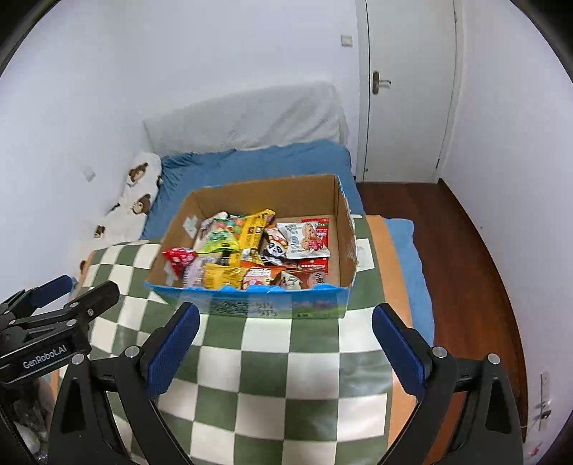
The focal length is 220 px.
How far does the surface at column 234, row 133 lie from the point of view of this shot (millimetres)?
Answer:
1490
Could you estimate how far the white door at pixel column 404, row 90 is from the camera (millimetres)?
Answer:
1193
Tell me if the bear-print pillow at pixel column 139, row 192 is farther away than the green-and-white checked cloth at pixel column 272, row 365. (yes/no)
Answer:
yes
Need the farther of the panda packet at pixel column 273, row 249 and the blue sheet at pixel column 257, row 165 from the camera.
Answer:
blue sheet
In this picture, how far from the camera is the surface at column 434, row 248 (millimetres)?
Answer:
1355
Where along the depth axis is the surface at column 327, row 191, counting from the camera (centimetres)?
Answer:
44.4
